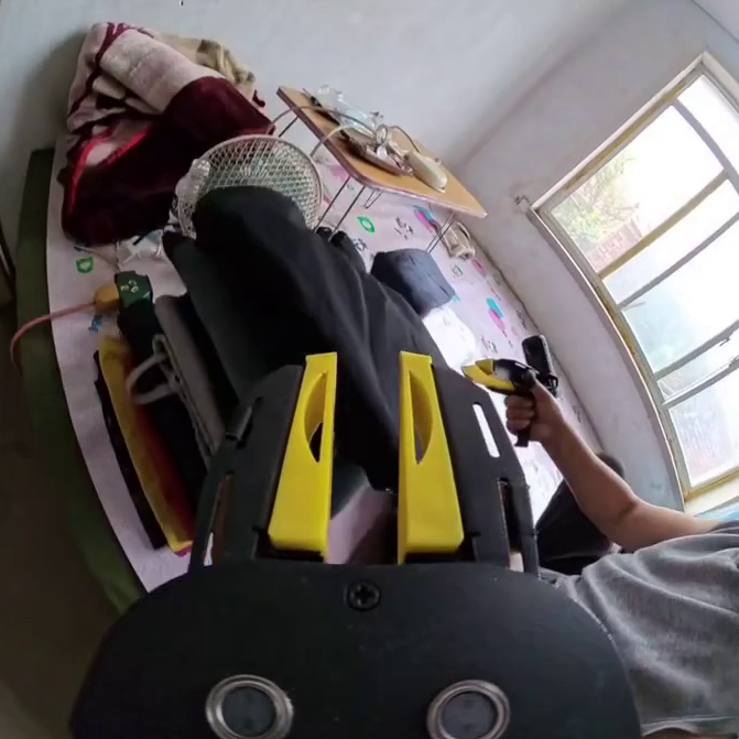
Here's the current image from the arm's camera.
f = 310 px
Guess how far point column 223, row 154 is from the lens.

approximately 35.5 cm

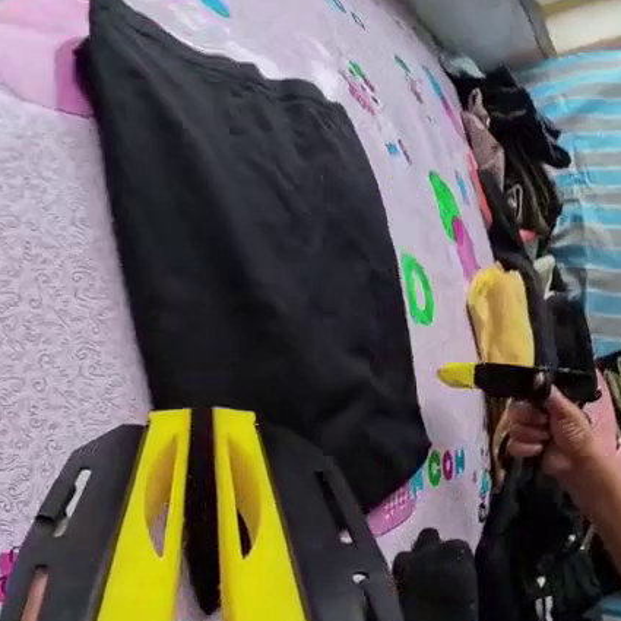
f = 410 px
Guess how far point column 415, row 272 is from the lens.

approximately 54.5 cm

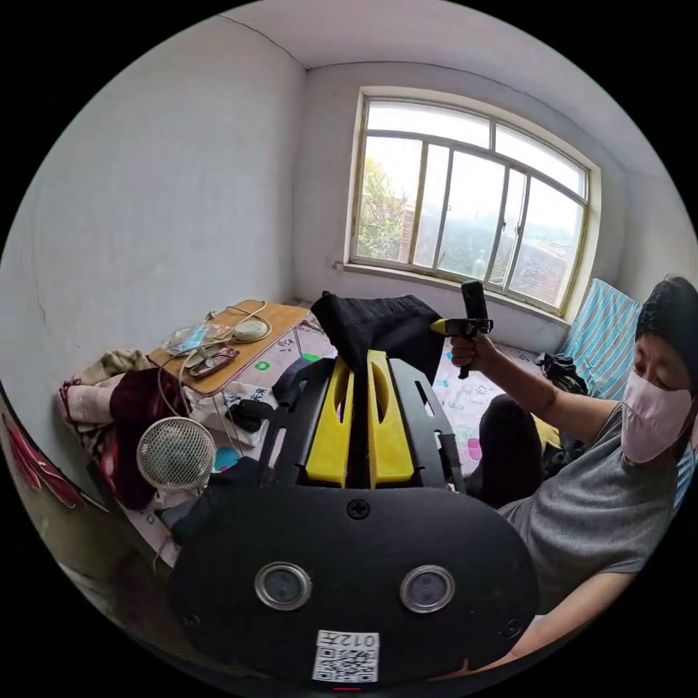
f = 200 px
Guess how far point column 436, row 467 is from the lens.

approximately 6.2 cm

